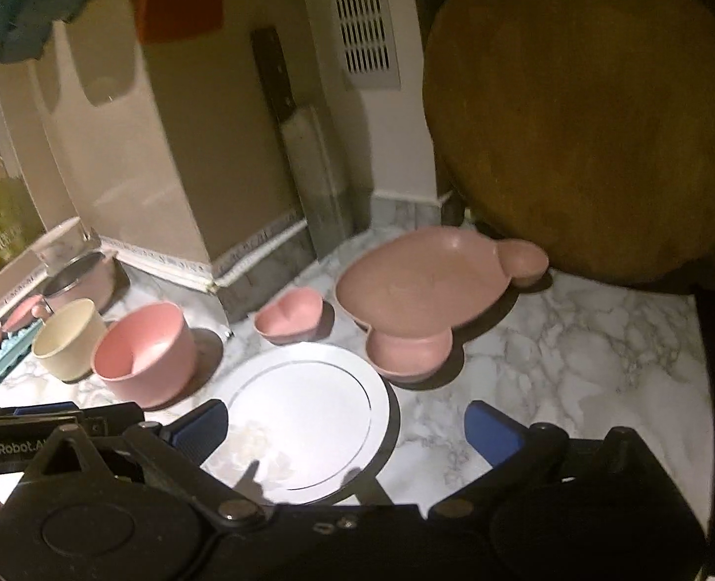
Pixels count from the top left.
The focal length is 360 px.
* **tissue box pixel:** not in view
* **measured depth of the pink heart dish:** 0.390m
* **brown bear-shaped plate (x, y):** <419, 288>
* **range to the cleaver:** 0.407m
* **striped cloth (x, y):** no striped cloth in this image
